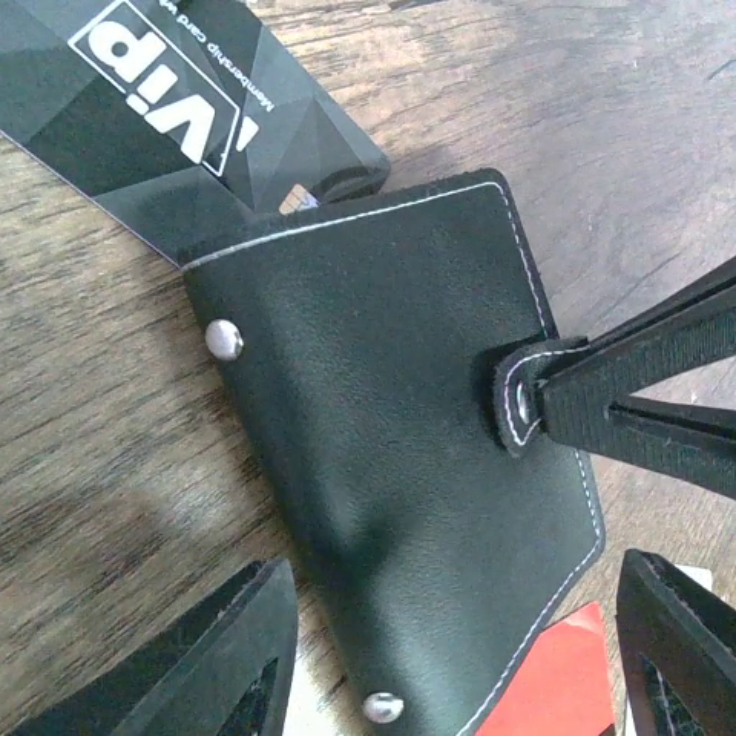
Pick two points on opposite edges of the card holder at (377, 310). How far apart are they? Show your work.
Actual size ≈ 10.3 cm
Edge pixels: (336, 204), (501, 693)
Size in pixels = √((501 - 336)² + (693 - 204)²) = 516 px
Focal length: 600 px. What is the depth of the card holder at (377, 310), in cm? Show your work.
Distance = focal length × actual size / size in pixels = 600 × 10.3 / 516 = 12.0 cm
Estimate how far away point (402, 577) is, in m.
0.112
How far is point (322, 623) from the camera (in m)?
0.119
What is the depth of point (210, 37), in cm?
11.5
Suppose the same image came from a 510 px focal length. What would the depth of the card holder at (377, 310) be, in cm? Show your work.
Distance = focal length × actual size / size in pixels = 510 × 10.3 / 516 = 10.2 cm
